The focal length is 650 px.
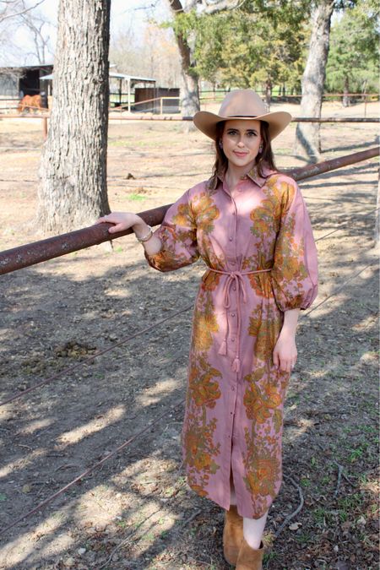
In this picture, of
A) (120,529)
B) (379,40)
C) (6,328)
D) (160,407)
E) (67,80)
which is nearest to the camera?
(120,529)

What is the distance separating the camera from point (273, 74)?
38375 mm

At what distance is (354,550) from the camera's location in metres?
2.23

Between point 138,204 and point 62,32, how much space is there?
2.50 meters

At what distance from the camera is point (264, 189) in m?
1.87

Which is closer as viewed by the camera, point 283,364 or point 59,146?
point 283,364

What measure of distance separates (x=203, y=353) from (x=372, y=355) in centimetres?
221

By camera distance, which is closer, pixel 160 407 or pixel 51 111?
pixel 160 407

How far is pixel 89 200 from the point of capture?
20.8 ft

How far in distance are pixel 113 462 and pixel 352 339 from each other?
1962 millimetres

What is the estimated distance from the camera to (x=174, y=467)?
107 inches

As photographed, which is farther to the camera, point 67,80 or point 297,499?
point 67,80

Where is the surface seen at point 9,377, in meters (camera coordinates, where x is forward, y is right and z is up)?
(3.62, -1.00, -0.51)

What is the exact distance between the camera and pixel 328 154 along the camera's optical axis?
15.9 meters

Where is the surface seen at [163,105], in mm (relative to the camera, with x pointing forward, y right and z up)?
(42125, -1712, 11574)

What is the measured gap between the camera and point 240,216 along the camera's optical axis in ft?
6.12

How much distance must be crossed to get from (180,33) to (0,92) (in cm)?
3174

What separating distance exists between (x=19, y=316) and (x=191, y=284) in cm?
143

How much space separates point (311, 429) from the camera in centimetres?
301

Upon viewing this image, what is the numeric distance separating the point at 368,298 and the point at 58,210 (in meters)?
3.09

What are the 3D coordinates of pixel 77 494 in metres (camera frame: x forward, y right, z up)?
(2.53, -0.44, -0.81)

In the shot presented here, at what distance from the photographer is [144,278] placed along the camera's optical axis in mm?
5426

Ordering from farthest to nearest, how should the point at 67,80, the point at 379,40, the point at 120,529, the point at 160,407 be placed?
the point at 379,40 → the point at 67,80 → the point at 160,407 → the point at 120,529
